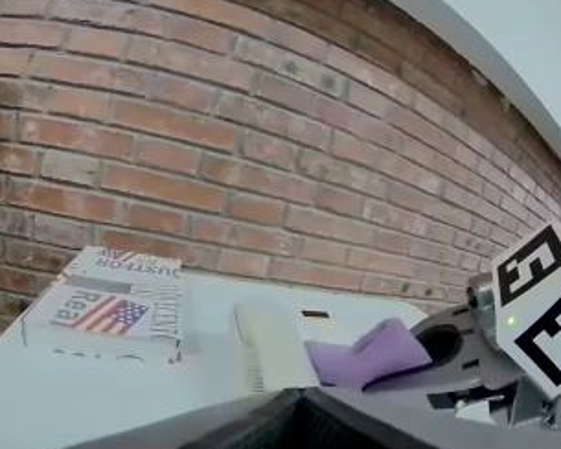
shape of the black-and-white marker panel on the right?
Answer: flat and square-cornered
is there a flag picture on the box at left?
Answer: Yes, there's a US-style flag printed on it.
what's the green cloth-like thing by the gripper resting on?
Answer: it's purple, not green; on the white surface
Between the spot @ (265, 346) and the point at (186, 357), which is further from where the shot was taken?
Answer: the point at (186, 357)
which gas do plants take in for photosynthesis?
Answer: carbon dioxide
